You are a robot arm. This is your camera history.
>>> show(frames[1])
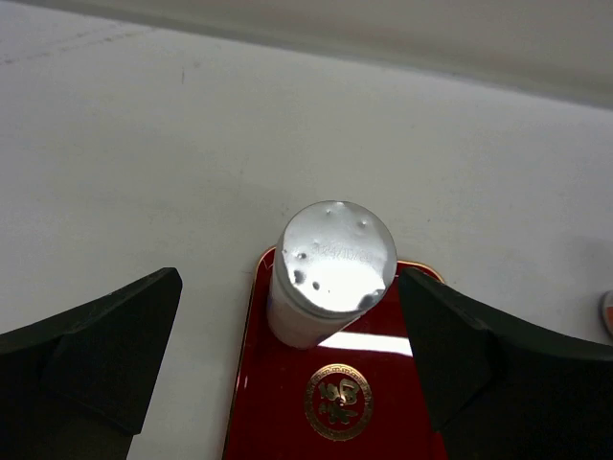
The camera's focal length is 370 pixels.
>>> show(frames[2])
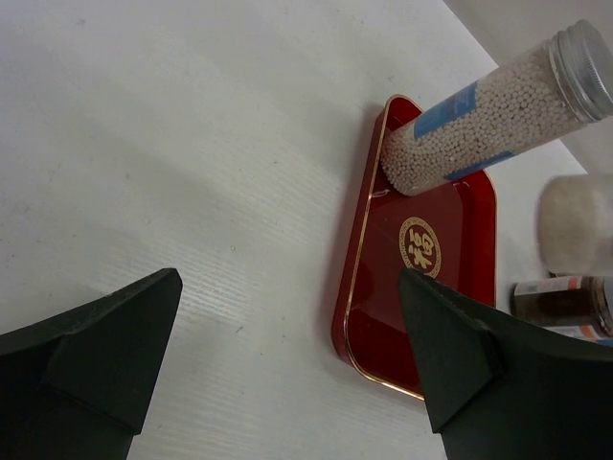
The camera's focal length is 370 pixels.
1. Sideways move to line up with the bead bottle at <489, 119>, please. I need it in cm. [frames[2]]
right: 12.7 centimeters
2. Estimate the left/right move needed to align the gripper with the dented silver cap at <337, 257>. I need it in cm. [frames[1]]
right: 2.3 centimeters
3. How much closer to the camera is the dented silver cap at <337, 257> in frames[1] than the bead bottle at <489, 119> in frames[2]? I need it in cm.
6.4 centimeters
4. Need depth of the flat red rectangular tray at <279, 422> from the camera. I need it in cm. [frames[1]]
27.9 centimeters
